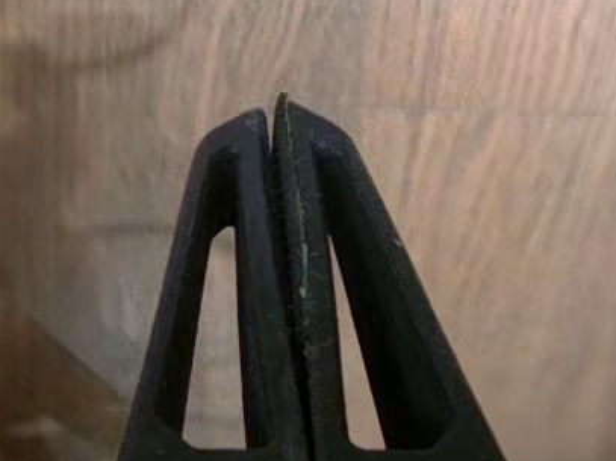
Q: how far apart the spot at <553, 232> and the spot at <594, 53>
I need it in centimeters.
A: ~9.5 cm
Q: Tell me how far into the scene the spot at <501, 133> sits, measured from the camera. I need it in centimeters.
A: The camera is 49.0 cm from the spot at <501, 133>.
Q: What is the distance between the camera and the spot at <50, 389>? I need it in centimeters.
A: About 52.3 cm.
